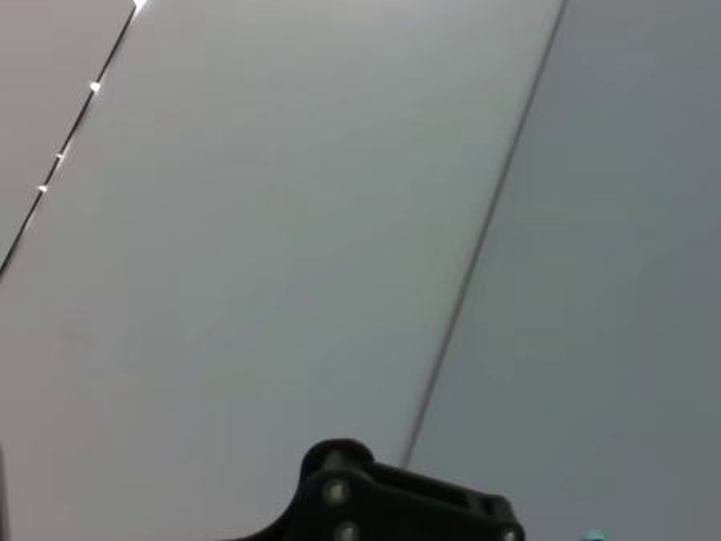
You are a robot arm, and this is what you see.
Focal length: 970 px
(1) Pixel <37, 512> and pixel <537, 145>: which of them is farther from the lens?
Solution: The more distant is pixel <537, 145>.
